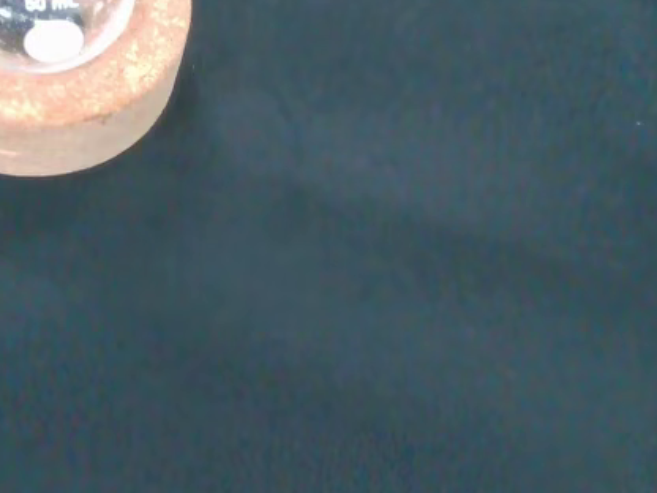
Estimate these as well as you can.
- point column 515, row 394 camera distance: 10.5in
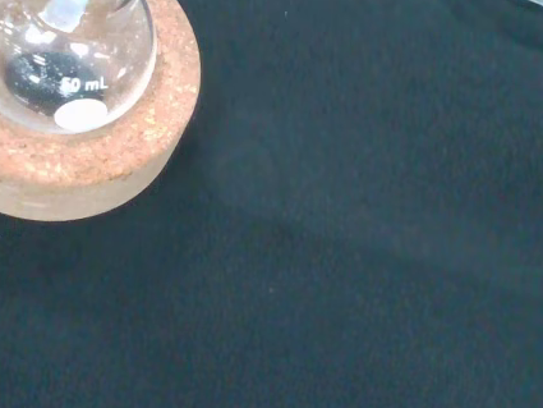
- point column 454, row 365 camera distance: 9.9in
